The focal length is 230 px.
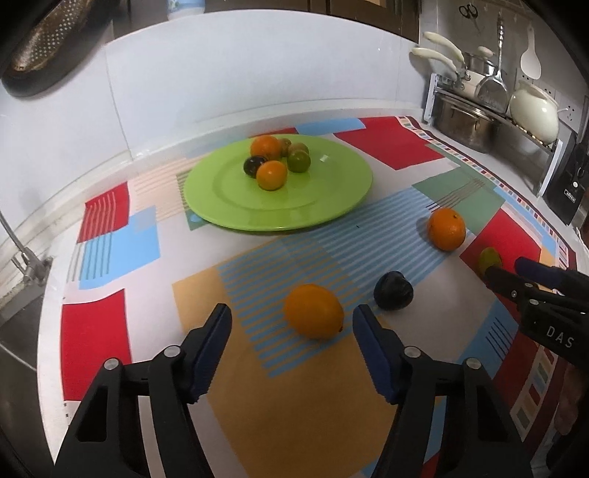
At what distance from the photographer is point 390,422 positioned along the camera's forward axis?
0.315ft

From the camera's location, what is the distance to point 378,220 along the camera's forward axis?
0.702ft

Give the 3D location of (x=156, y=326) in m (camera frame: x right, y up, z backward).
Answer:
(-0.103, -0.059, -0.143)

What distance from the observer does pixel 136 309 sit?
5.98 inches

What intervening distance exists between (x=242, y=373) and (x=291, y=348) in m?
0.036

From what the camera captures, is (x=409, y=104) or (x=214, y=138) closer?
(x=214, y=138)

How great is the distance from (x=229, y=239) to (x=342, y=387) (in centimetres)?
15.5

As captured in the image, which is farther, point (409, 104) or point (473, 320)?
point (409, 104)

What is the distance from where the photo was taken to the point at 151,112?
241 mm

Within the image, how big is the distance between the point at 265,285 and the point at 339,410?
10.3cm

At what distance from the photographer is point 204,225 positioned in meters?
0.218

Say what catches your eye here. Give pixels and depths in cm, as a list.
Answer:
- oval orange fruit [313,311]: 12.4 cm
- dark plum [393,290]: 13.6 cm

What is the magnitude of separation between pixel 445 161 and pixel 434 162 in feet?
0.129

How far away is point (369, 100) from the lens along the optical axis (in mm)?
412

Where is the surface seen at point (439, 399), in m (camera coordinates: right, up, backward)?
(0.097, -0.099, -0.100)

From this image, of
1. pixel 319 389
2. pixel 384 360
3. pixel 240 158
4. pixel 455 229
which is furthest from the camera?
pixel 240 158

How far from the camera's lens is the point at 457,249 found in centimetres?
18.5

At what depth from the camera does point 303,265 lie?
18.0cm
